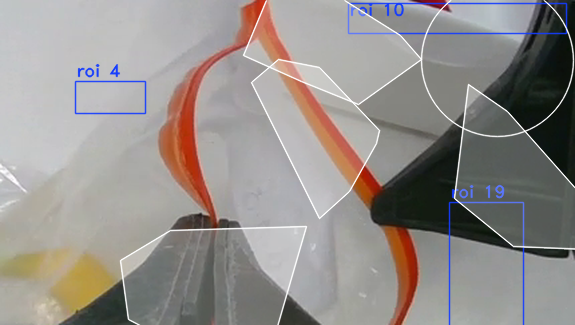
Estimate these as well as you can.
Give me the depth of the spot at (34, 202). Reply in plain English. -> The camera depth at the spot at (34, 202) is 38.0 centimetres.
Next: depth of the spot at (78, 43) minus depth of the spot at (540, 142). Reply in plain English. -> Depth-wise, the spot at (78, 43) exceeds the spot at (540, 142) by 23.4 centimetres.
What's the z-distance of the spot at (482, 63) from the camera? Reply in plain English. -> Seen from the camera, the spot at (482, 63) lies at a depth of 38.8 centimetres.
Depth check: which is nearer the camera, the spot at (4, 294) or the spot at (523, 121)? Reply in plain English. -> Comparing how far the spot at (4, 294) and the spot at (523, 121) are from the camera, the nearer is the spot at (523, 121).
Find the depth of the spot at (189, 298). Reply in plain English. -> The camera's distance to the spot at (189, 298) comes out to 9.5 centimetres.
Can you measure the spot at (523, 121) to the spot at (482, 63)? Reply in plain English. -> Taking depth into account, the spot at (523, 121) and the spot at (482, 63) are 17.2 centimetres apart.
